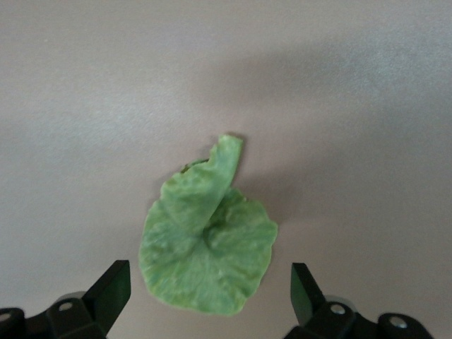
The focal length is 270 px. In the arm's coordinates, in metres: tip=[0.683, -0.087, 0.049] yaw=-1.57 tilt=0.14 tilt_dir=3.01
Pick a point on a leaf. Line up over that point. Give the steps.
Leaf: pixel (209, 238)
Spot straight below the gripper: (216, 237)
Gap right in the picture ≈ -0.005 m
Gap up in the picture ≈ -0.001 m
Picture right, in the arm's axes = (cos(yaw), sin(yaw)) = (cos(-1.57), sin(-1.57)) = (0.001, -1.000)
Picture up, in the arm's axes = (-sin(yaw), cos(yaw)) = (1.000, 0.001)
Move = gap right · picture right + gap up · picture up = -0.005 · (0.001, -1.000) + (-0.001) · (1.000, 0.001) = (-0.001, 0.005) m
New position = tip + move = (0.683, -0.087) + (-0.001, 0.005) = (0.682, -0.082) m
Length of the move = √((-0.001)² + 0.005²) = 0.005 m
Lined up already (within 0.02 m)? 0.005 < 0.02, so yes
